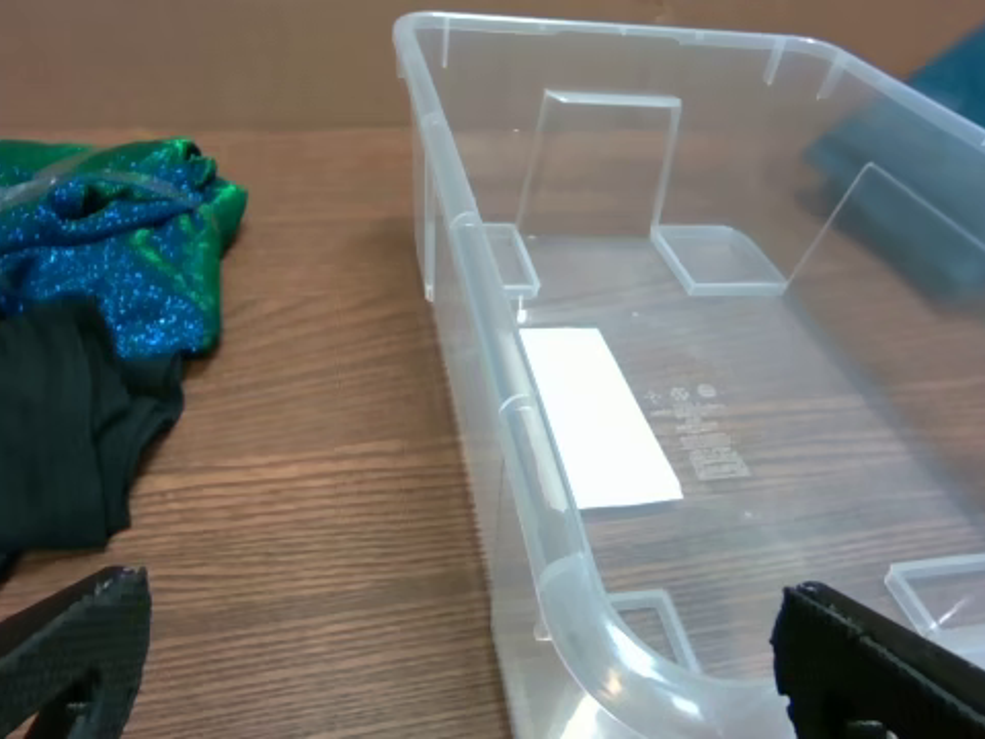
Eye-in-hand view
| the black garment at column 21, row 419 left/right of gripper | left |
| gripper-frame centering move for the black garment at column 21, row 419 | 17.5 cm left; 5.9 cm down |
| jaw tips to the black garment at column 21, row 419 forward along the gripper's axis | 15.3 cm |
